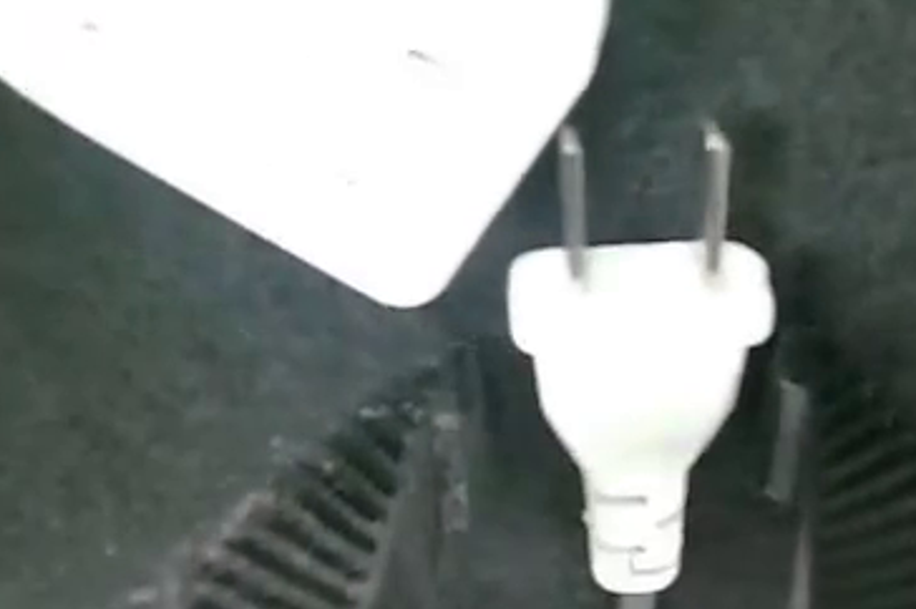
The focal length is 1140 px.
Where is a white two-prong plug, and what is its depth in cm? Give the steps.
Pixel: (635, 333)
Edges: (535, 362), (746, 358)
Span in pixels = √((746 - 535)² + (362 - 358)²) = 211 px
True span ≈ 2.0 cm
Depth = focal length · true span / span in pixels = 1140 · 2.0 / 211 = 10.8 cm
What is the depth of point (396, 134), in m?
0.088
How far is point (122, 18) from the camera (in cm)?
8.5
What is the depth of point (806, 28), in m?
0.101
